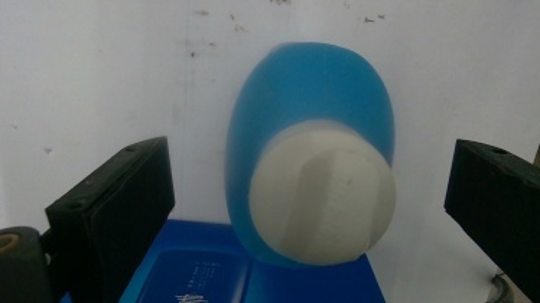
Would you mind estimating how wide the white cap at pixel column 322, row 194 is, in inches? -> around 1.2 inches
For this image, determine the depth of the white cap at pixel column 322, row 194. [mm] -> around 60 millimeters
